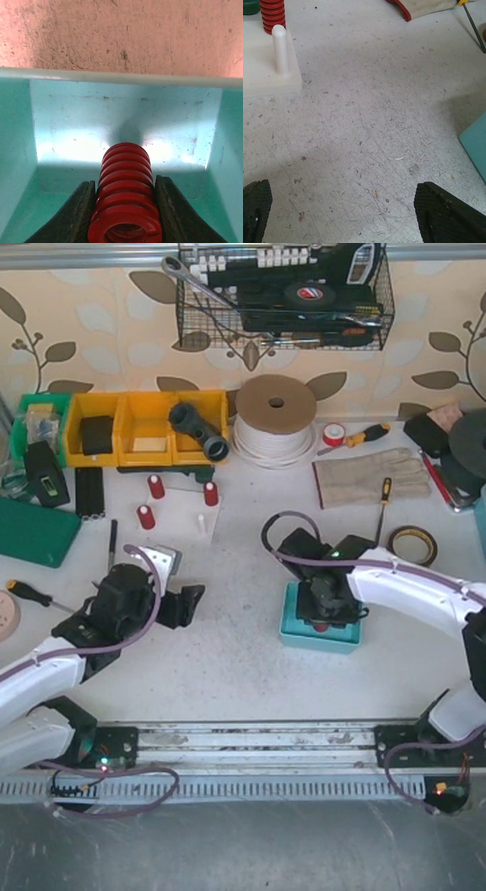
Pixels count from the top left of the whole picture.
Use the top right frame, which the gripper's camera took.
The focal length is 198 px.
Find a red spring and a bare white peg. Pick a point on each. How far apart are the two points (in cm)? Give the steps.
Red spring: pixel (273, 12), depth ≈ 23.6 cm
Bare white peg: pixel (280, 48), depth ≈ 19.7 cm
Difference across the image ≈ 6.2 cm
Depth difference = 23.6 − 19.7 = 3.9 cm
Total distance = √(difference across the image² + depth difference²) = √(6.2² + 3.9²) = 7.3 cm
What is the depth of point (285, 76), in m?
0.232
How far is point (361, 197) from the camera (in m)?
0.195
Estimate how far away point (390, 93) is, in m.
0.268
